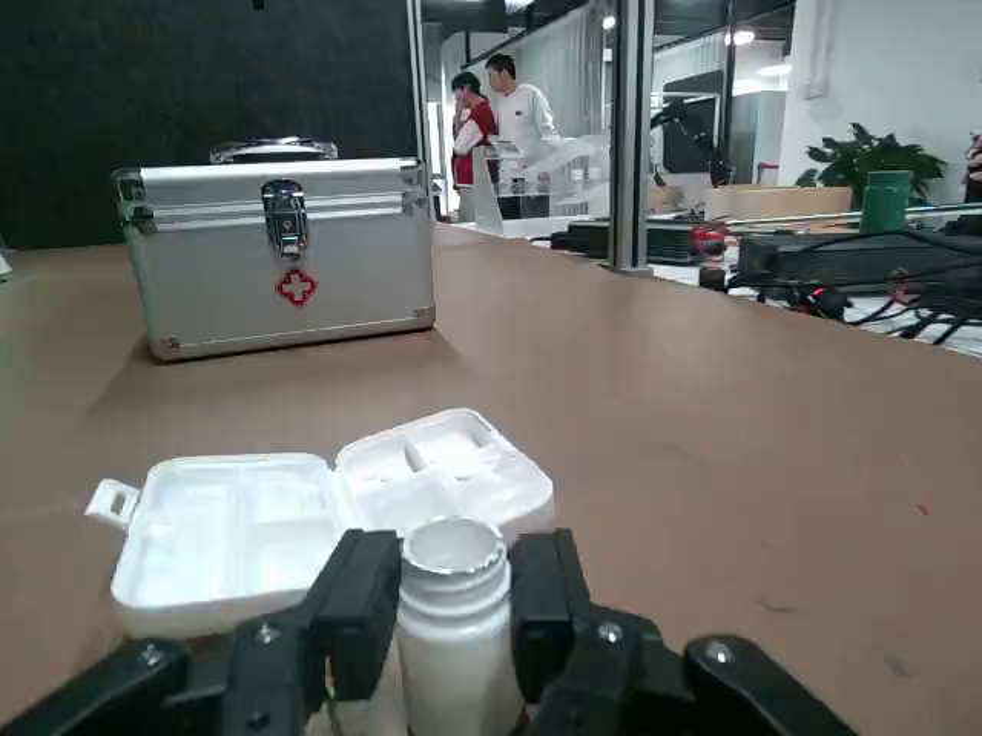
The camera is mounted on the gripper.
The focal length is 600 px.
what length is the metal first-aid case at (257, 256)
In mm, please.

242mm

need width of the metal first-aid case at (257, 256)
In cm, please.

15.4cm

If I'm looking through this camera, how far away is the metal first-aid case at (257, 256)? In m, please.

0.497m

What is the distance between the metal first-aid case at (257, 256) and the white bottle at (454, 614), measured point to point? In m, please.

0.441m

